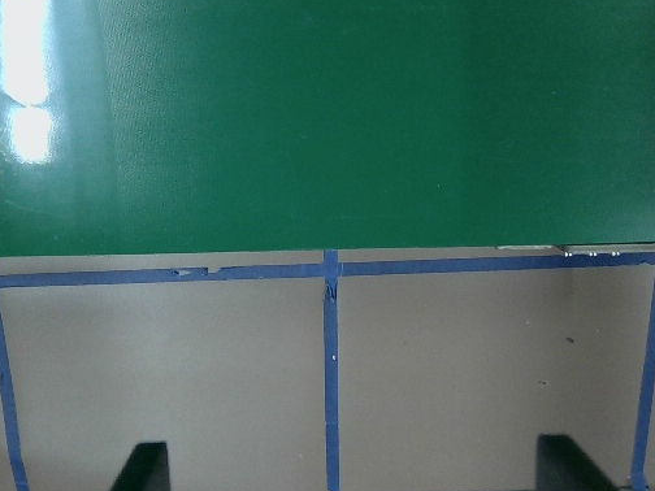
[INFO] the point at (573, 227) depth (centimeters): 36
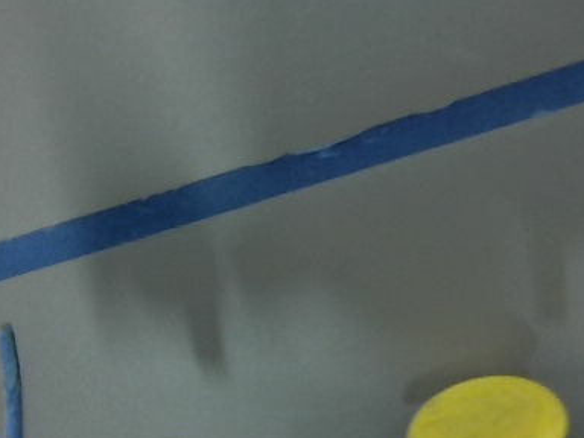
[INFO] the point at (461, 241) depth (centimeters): 18
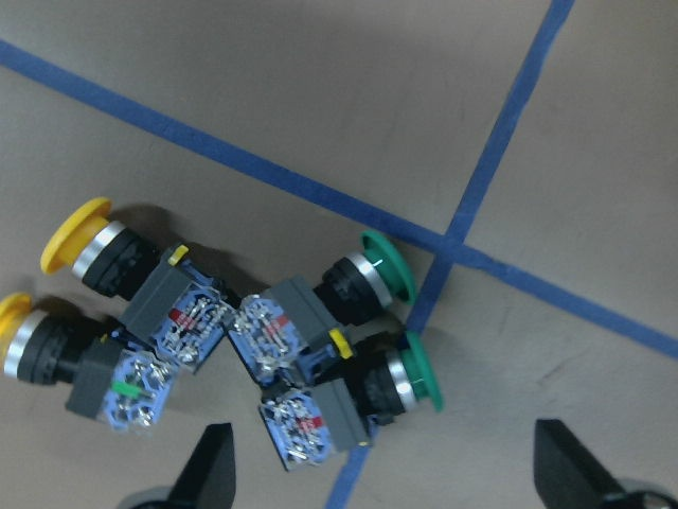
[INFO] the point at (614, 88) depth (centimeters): 24
